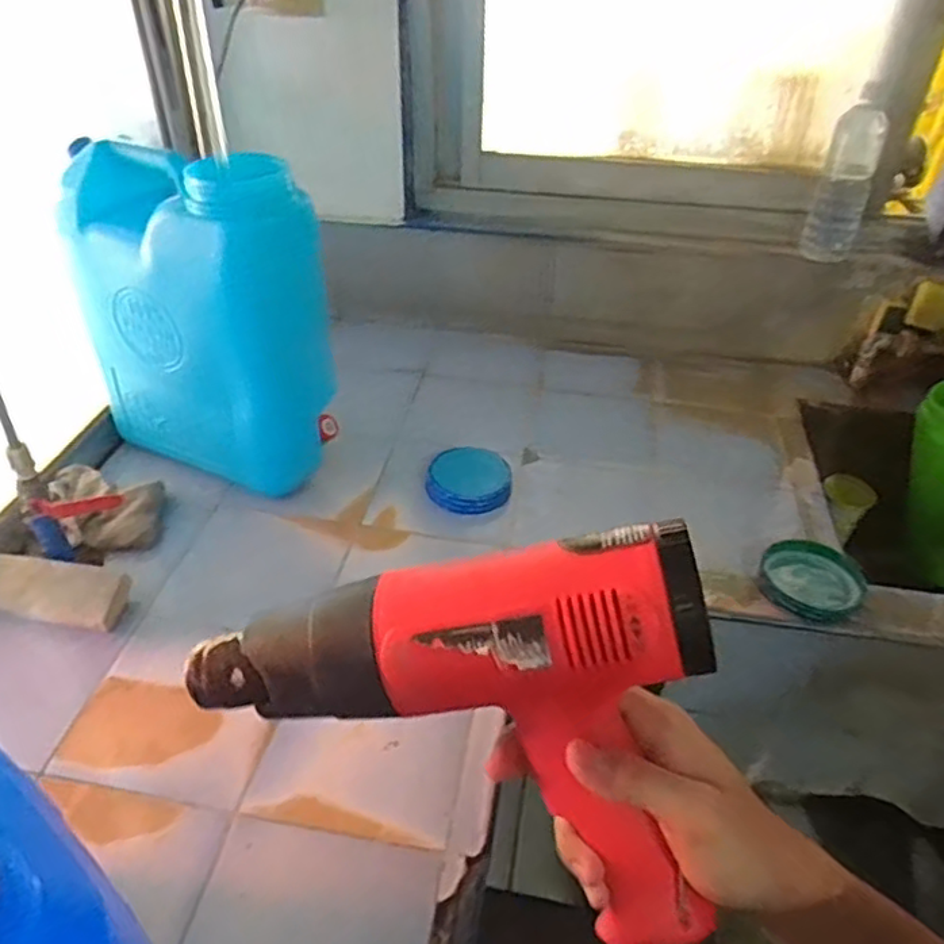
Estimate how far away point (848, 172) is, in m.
1.266
